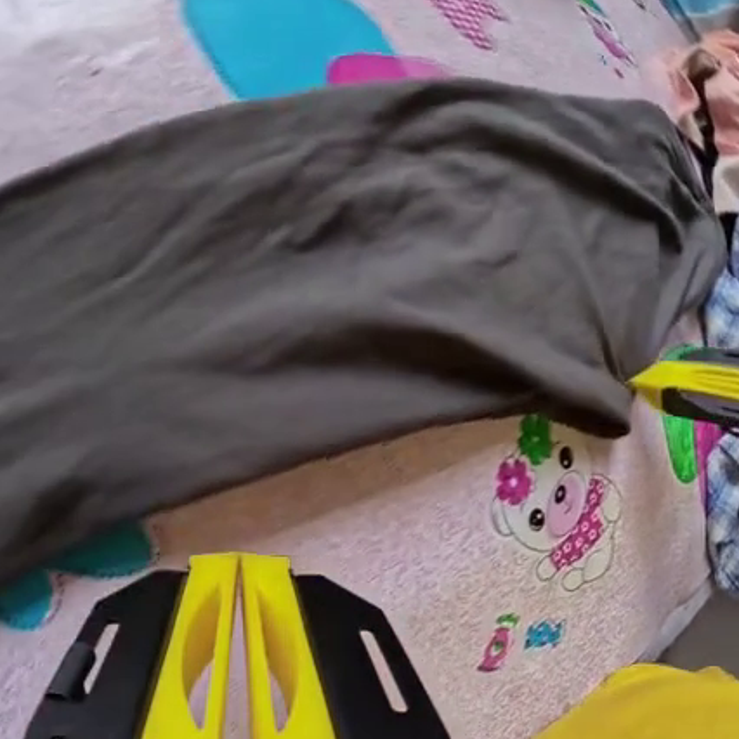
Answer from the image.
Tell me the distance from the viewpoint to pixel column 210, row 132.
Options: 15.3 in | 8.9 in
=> 8.9 in
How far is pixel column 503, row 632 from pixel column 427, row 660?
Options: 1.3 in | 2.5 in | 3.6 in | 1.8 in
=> 2.5 in
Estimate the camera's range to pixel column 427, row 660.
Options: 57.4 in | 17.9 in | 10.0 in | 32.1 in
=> 10.0 in
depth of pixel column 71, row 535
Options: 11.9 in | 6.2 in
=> 6.2 in
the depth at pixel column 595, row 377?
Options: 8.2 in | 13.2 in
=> 13.2 in
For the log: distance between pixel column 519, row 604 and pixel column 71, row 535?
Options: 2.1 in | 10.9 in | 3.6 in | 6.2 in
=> 10.9 in
